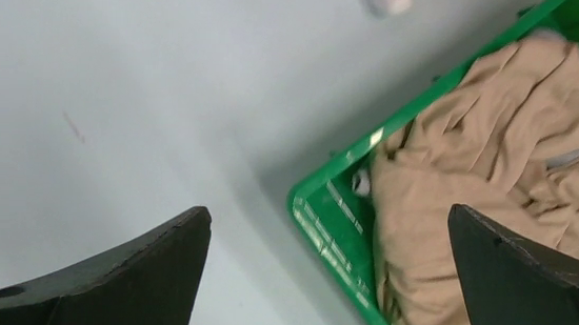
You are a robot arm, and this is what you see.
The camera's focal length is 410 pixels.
claw tip to the green basket at 335,219 distance	218 mm
